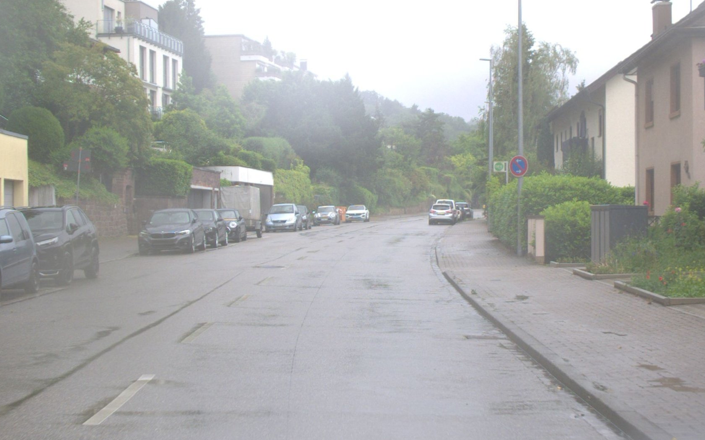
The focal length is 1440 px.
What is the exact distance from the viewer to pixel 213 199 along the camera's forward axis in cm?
7714

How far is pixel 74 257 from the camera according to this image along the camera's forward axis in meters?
28.9

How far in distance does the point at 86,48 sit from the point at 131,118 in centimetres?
358

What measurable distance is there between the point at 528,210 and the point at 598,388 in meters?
29.1

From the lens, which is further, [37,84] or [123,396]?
[37,84]

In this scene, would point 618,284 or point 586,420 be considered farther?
point 618,284

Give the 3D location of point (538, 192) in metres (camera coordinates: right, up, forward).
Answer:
(5.20, 0.78, 40.20)

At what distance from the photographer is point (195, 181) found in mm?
67022

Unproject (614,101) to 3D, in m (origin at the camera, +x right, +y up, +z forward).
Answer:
(12.26, 5.49, 67.32)

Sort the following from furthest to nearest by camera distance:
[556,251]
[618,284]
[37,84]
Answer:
[37,84]
[556,251]
[618,284]

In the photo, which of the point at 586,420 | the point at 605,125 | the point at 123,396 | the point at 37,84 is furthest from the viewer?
the point at 605,125

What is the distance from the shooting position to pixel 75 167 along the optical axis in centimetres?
5392

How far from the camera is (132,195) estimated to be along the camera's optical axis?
60.6m

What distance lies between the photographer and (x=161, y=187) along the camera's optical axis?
216 feet

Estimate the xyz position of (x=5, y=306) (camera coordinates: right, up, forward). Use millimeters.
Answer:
(-5554, -1385, 22898)

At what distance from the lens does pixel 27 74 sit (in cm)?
6273

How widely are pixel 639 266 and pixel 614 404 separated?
55.3 feet

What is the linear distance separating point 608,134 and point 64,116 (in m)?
26.9

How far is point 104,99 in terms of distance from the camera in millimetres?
62815

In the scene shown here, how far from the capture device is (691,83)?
142 ft

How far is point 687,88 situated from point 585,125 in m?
36.1

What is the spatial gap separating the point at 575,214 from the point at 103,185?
946 inches

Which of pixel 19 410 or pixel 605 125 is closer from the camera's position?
pixel 19 410
